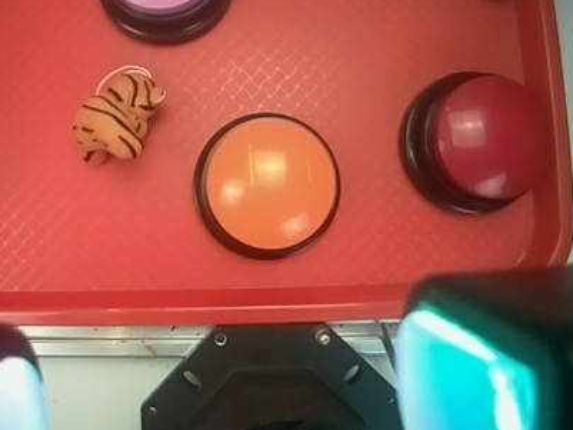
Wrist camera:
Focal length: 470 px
If you measured from the camera, how much farther would the spot at pixel (x=420, y=15) be than the orange button at (x=266, y=182)? Report lengths in cm. Return JSON.
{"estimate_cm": 4.3}
Which is closest to the camera between the spot at pixel (x=563, y=132) and the toy at (x=117, y=115)? Return JSON.
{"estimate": "toy at (x=117, y=115)"}
In this picture, how far from the camera is the spot at pixel (x=567, y=52)? Report lengths in cm. Return JSON.
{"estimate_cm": 33.4}
How far away does the spot at pixel (x=379, y=25) sit from the point where this was shot? Report lengths in cm. Return JSON.
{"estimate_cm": 31.1}
I'm wondering how far the orange button at (x=266, y=182) is from the toy at (x=117, y=115). Report lengths in cm. Return JSON.
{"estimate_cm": 9.3}
